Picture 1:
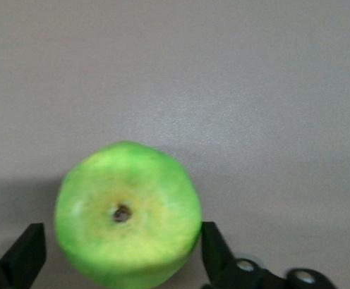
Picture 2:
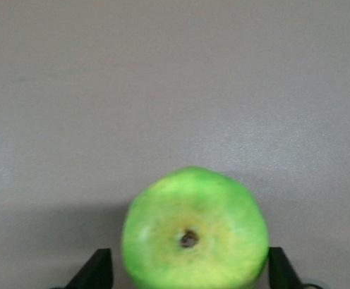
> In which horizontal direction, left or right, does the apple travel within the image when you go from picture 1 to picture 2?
Right.
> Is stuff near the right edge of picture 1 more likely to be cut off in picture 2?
Yes.
